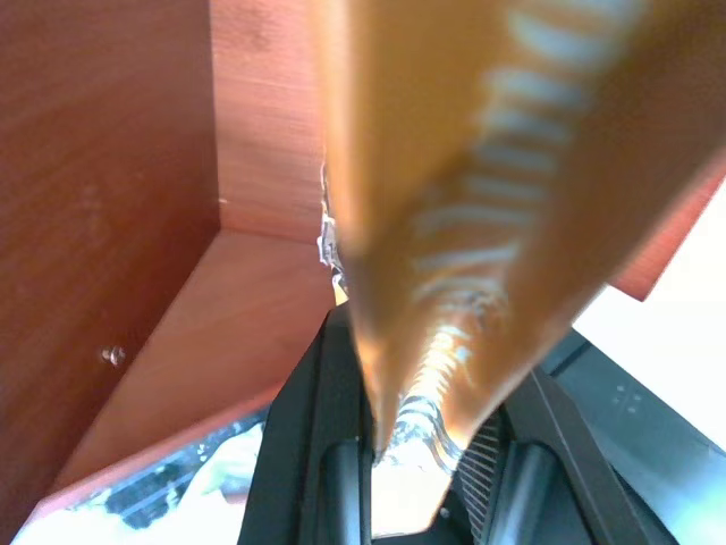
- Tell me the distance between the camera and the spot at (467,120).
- 8 centimeters
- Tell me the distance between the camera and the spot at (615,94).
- 8 centimeters
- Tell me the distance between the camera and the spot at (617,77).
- 8 centimeters
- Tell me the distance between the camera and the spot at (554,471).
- 6 centimeters
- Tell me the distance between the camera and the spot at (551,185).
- 8 centimeters
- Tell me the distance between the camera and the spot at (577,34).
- 7 centimeters
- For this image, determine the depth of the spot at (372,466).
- 7 centimeters
